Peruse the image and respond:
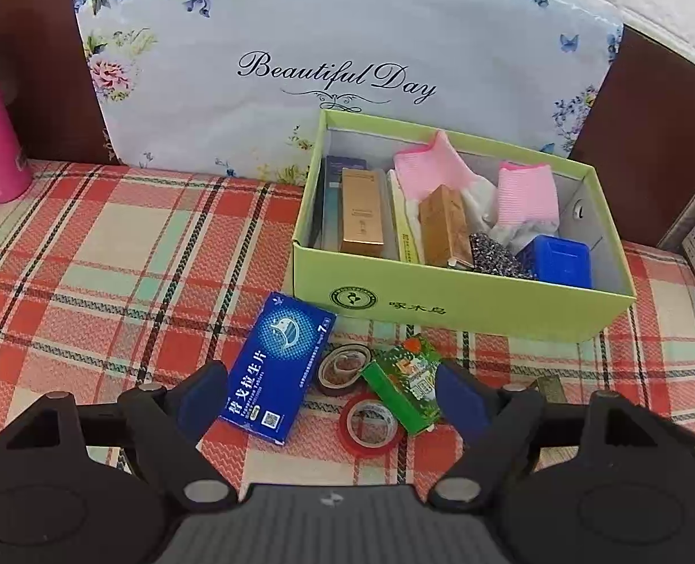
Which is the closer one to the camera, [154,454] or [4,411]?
[154,454]

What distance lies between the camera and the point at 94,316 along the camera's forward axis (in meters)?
0.317

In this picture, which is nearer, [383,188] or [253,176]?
[383,188]

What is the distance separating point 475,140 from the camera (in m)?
0.369

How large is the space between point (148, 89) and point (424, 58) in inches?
10.15

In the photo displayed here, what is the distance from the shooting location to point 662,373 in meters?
0.355

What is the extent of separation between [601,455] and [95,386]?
0.335 metres

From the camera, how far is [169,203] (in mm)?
396

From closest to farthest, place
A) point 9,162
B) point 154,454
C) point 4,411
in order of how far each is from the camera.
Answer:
1. point 154,454
2. point 4,411
3. point 9,162

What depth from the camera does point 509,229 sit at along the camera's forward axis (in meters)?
0.348

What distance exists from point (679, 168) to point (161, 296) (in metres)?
0.557

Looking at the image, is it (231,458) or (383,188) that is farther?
(383,188)

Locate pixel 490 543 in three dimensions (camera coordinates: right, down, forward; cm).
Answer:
(2.0, 3.7, 4.9)

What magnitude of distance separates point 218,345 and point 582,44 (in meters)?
0.397

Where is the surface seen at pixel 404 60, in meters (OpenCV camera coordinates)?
(0.049, -0.184, 0.319)

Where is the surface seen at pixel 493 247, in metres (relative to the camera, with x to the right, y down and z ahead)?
(0.118, -0.027, 0.330)

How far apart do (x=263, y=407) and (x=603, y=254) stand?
1.053 ft

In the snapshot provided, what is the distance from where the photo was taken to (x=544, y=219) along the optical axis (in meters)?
0.357

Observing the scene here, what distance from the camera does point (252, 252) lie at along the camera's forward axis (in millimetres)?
374

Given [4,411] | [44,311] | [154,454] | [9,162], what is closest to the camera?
[154,454]

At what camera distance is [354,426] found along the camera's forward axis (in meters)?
0.297

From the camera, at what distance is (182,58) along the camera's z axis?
319mm

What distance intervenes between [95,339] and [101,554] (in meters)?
0.318
